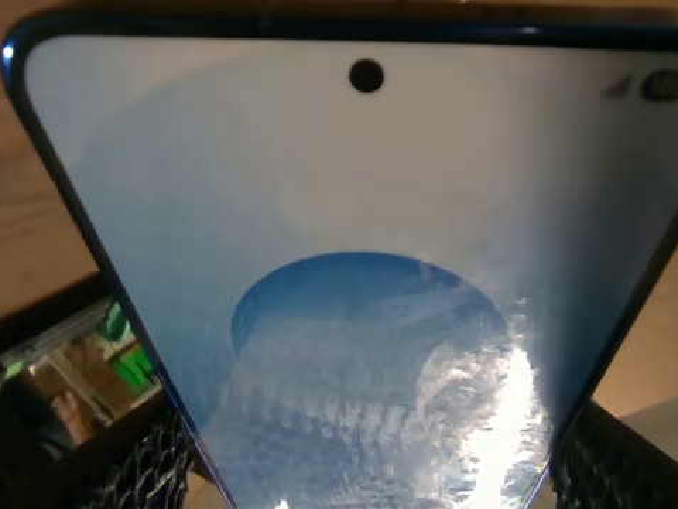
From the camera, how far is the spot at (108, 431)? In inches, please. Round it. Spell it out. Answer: Three inches.
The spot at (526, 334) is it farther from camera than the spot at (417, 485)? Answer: Nope.
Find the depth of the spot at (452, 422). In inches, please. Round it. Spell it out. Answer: Three inches.
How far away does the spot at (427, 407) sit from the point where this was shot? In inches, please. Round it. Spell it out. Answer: Three inches.
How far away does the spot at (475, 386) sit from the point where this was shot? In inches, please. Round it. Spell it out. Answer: Three inches.
